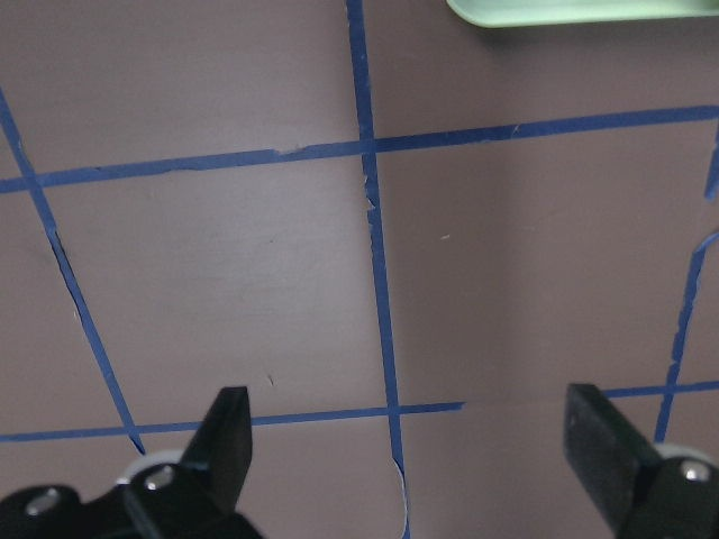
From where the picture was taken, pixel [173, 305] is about 0.41 metres away.
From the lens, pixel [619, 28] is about 0.32 metres away.
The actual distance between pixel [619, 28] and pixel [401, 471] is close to 0.40 metres.
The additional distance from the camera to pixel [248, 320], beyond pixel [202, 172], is 0.06 metres.
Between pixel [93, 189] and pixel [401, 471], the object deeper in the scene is pixel [401, 471].
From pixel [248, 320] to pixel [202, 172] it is 0.12 metres.
